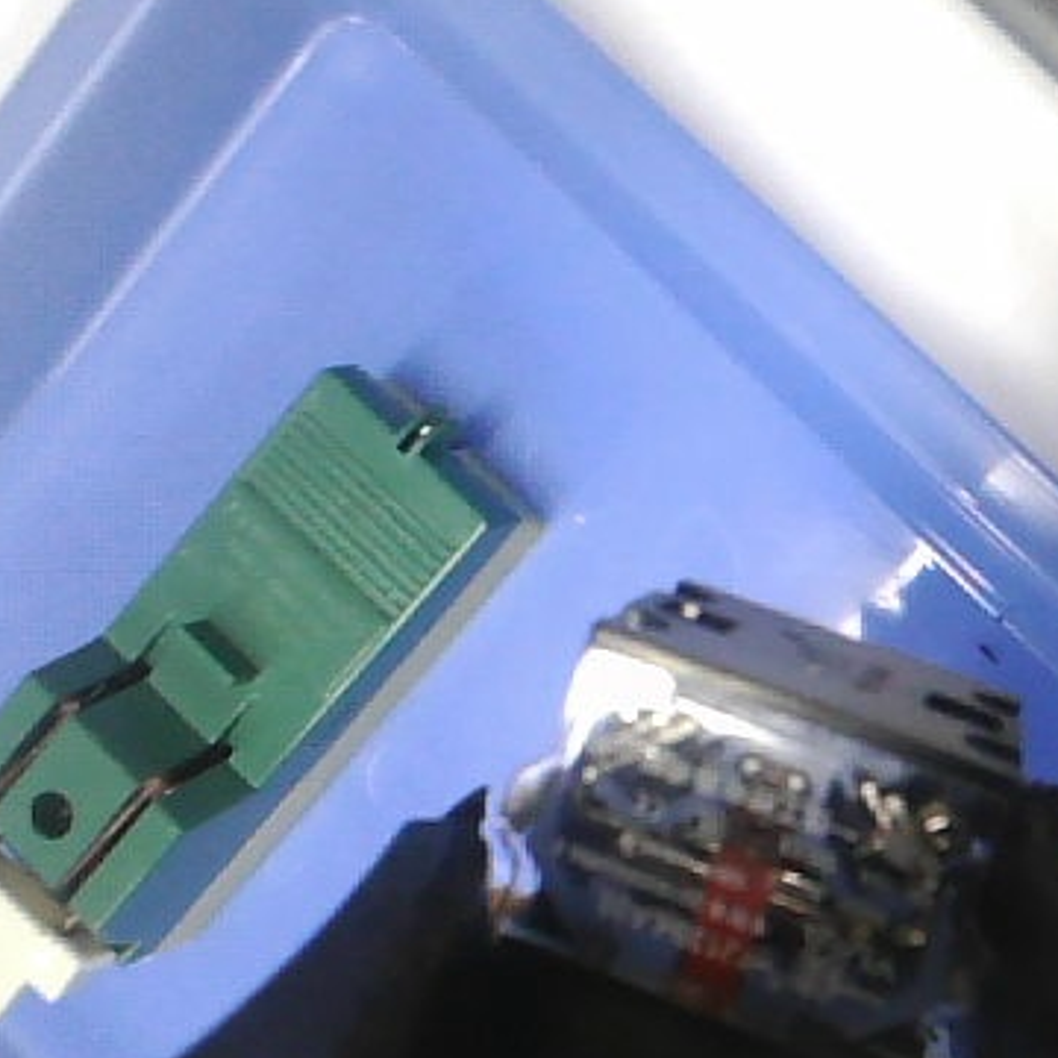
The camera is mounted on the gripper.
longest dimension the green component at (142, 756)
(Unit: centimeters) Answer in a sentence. At full length, the green component at (142, 756) measures close to 10.5 cm.
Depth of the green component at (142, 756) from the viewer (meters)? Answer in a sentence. Measured from the camera, the green component at (142, 756) is 0.255 m away.
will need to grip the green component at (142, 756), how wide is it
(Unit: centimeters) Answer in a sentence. From the image, the width of the green component at (142, 756) is estimated at 4.4 cm.
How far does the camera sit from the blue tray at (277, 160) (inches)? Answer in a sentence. From the viewpoint of this photo, the blue tray at (277, 160) is 11.4 in away.
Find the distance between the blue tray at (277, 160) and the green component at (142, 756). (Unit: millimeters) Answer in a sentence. A straight line from the blue tray at (277, 160) to the green component at (142, 756) would be 121 mm long.
